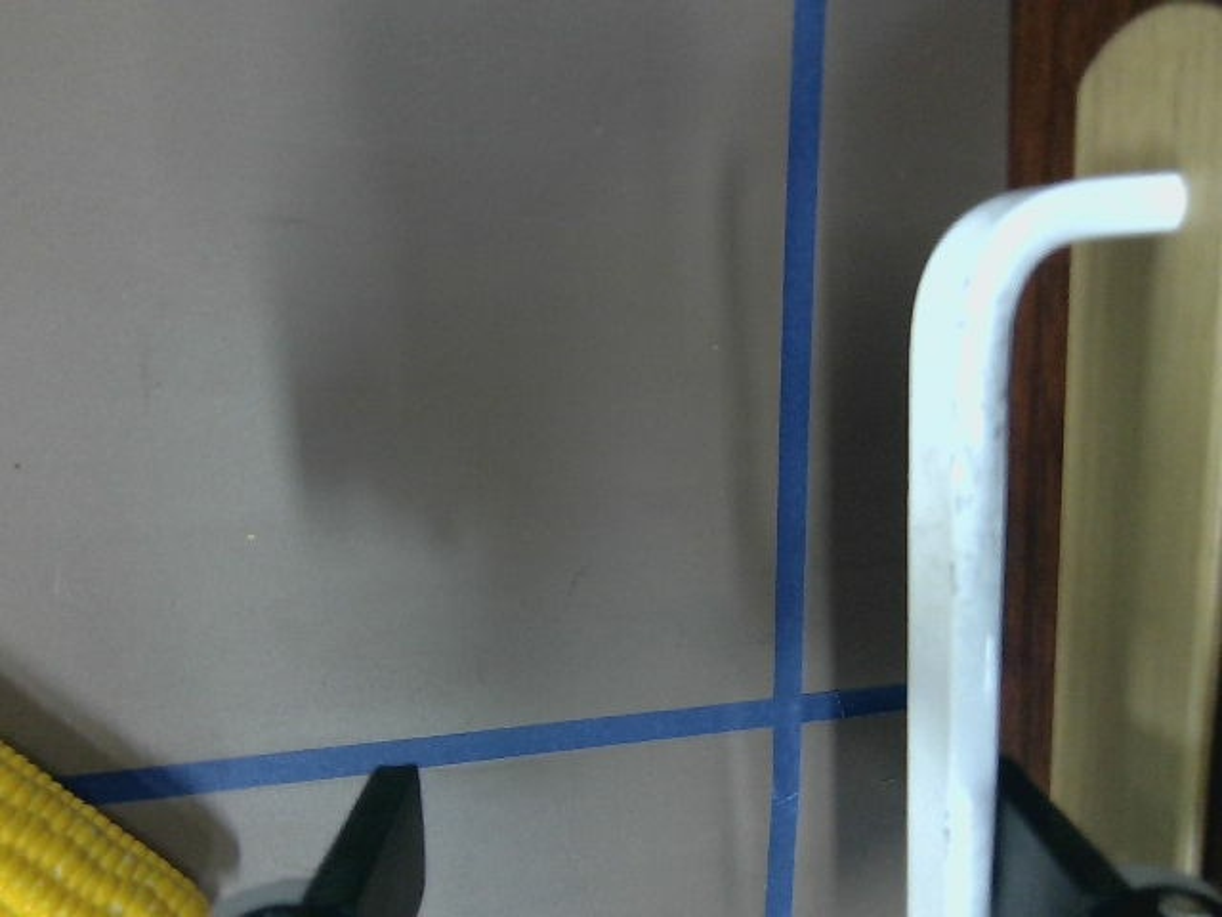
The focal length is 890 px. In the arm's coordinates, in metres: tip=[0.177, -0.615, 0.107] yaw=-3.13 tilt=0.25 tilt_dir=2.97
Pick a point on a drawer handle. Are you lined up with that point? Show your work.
Drawer handle: at (949, 574)
Going straight down, the gripper lands at: (569, 595)
Offset right in the picture ~ 0.035 m
Offset up in the picture ~ 0.043 m
Picture right, in the arm's axes = (cos(yaw), sin(yaw)) = (cos(-3.13), sin(-3.13)) = (-1.000, -0.012)
Picture up, in the arm's axes = (-sin(yaw), cos(yaw)) = (0.012, -1.000)
Move = offset right * picture right + offset up * picture up = 0.035 * (-1.000, -0.012) + 0.043 * (0.012, -1.000) = (-0.034, -0.043) m
New position = tip + move = (0.177, -0.615) + (-0.034, -0.043) = (0.143, -0.658) m
Distance to move = sqrt((-0.034)**2 + (-0.043)**2) = 0.055 m
Lined up (within 0.02 m)? 0.055 >= 0.02, so no
